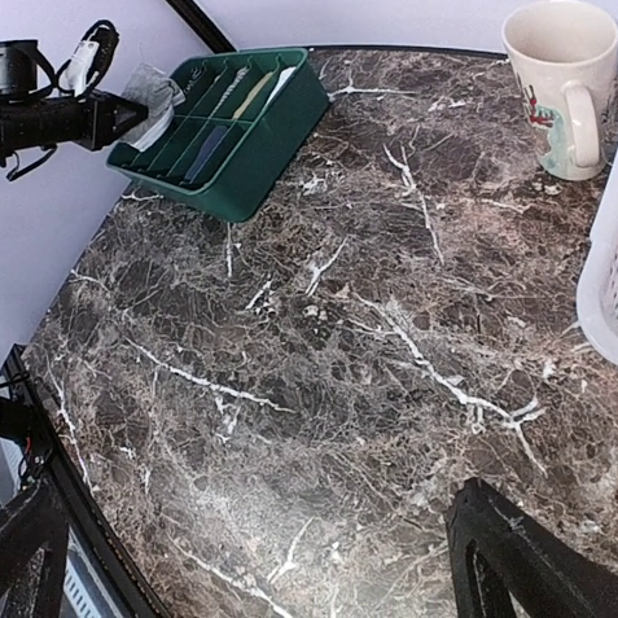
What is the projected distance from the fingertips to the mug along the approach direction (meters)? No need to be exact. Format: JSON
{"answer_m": 0.26}
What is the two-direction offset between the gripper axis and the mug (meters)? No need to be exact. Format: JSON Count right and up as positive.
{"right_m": 0.25, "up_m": 0.17}
